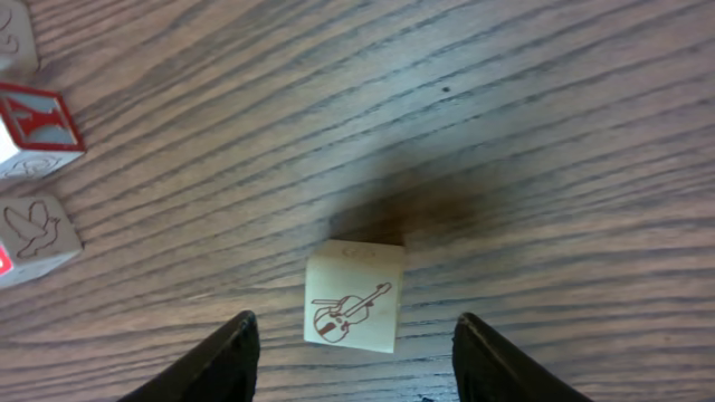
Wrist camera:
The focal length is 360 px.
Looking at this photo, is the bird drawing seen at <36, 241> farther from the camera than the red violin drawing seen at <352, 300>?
yes
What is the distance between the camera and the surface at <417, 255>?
It's about 0.140 meters away.
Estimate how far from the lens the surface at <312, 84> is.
0.142 meters.
